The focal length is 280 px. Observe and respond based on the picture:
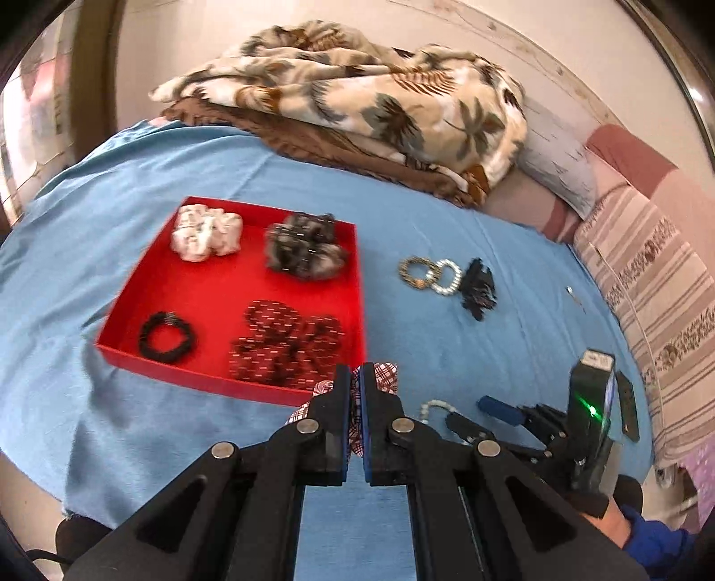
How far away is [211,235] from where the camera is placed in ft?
0.889

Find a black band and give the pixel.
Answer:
(166, 336)

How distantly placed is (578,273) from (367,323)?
71.5 cm

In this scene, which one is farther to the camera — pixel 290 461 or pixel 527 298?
pixel 527 298

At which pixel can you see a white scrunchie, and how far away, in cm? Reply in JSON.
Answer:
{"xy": [207, 233], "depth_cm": 26.8}

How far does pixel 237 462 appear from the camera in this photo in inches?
2.48

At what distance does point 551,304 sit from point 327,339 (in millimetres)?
471

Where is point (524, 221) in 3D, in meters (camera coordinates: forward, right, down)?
(0.672, 0.495, -0.229)

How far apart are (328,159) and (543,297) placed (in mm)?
533

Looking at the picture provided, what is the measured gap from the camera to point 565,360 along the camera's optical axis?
0.357 meters

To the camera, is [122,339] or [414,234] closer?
[122,339]

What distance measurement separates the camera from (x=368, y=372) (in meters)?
0.110

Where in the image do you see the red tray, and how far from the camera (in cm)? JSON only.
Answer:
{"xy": [210, 295], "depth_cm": 25.7}

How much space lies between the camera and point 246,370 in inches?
7.78

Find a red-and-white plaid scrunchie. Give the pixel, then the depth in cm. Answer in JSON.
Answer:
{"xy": [385, 374], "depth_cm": 11.2}

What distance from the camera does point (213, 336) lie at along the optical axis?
23.0 cm

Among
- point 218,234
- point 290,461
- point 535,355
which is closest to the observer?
point 290,461

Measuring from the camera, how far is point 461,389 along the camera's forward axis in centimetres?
27.7

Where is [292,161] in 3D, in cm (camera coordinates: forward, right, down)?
(51.7, -13.3, -29.2)

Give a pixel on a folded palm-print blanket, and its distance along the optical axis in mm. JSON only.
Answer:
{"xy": [358, 90], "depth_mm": 449}

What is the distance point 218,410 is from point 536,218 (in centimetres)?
86.7

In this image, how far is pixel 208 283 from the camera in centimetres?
26.4
